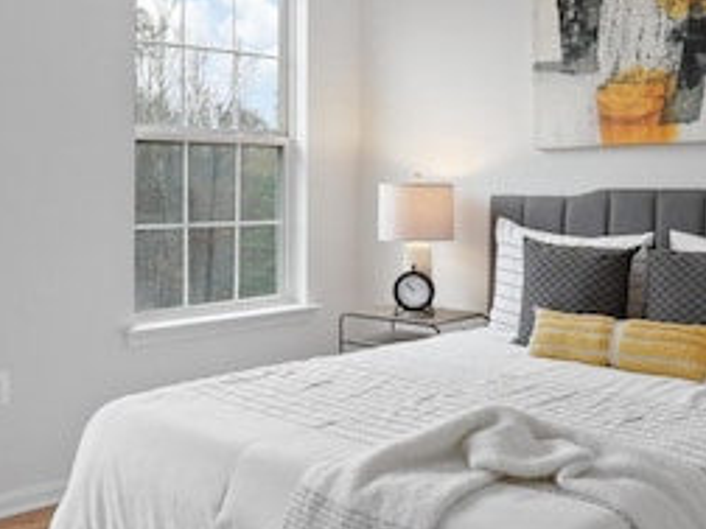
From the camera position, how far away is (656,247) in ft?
11.7

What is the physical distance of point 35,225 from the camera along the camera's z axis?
3.49 m

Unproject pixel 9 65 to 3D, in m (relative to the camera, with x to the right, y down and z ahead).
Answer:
(-1.30, -0.76, 3.37)

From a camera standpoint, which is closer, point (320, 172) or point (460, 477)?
point (460, 477)

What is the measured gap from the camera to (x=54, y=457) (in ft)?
11.9

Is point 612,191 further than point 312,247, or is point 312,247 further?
point 312,247

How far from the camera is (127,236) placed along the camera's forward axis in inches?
150

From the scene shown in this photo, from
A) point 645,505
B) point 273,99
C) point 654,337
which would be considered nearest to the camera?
point 645,505

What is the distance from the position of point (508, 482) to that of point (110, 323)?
235cm

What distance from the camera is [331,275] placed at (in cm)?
473

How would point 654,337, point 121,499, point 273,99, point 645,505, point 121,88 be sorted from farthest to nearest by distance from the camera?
point 273,99, point 121,88, point 654,337, point 121,499, point 645,505

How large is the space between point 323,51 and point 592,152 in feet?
4.86

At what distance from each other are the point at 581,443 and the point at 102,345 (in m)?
2.32

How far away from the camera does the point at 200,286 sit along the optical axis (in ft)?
13.9

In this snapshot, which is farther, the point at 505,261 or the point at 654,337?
the point at 505,261

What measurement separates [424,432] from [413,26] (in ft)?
9.86

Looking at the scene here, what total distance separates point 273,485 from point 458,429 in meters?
0.41

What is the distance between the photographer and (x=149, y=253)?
13.1ft

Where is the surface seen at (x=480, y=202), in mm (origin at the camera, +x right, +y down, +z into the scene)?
(590, -296, 4325)

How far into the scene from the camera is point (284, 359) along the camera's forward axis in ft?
14.7

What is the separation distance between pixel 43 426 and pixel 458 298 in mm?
1996

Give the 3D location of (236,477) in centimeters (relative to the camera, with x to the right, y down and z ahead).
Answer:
(-26, 47, 205)

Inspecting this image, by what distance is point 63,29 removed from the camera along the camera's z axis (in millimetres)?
3519
